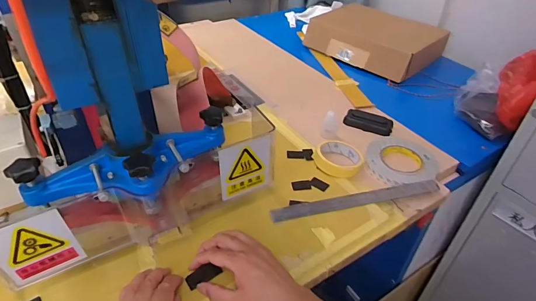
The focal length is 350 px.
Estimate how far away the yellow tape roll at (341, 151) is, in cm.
70.2
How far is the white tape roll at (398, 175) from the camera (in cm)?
72.5
